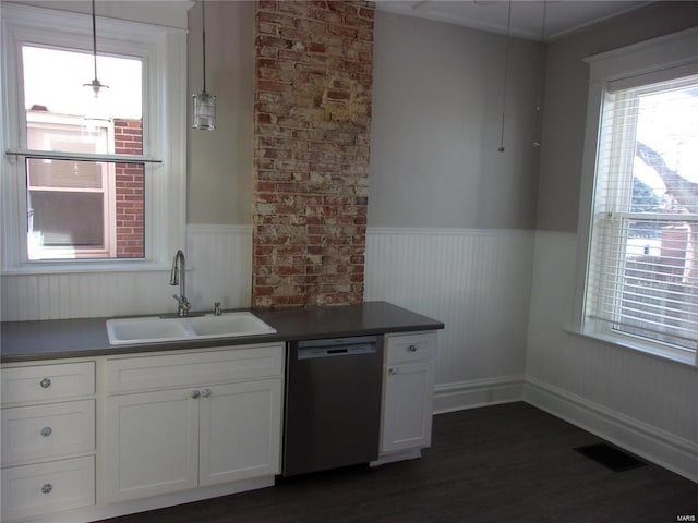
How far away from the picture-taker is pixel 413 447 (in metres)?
3.11

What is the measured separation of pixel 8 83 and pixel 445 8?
2589 millimetres

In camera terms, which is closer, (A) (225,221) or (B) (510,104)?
(A) (225,221)

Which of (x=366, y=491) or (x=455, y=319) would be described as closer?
(x=366, y=491)

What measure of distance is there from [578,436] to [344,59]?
9.60 ft

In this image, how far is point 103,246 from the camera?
2986 millimetres

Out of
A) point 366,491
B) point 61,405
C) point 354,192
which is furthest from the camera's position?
point 354,192

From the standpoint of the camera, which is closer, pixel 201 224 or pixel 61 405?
pixel 61 405

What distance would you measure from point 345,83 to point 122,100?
1298 millimetres

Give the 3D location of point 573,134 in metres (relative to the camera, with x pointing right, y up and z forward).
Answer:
(1.62, 0.92, 3.83)

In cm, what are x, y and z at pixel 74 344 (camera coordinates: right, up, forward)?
(-123, -37, 237)

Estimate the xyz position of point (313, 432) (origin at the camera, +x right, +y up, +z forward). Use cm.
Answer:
(-19, -90, 279)

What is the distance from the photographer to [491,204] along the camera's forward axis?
13.1ft

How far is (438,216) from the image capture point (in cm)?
381

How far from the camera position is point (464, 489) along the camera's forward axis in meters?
2.88

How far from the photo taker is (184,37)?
2.94 metres

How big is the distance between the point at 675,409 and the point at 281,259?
2519 mm

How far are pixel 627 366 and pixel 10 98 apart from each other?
12.8 ft

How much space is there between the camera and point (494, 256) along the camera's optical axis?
4.05 metres

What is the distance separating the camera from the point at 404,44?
140 inches

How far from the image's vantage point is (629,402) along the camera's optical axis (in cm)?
344

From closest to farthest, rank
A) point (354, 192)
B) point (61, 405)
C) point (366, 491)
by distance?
point (61, 405) → point (366, 491) → point (354, 192)

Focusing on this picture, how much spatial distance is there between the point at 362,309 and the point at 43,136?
2.02 meters
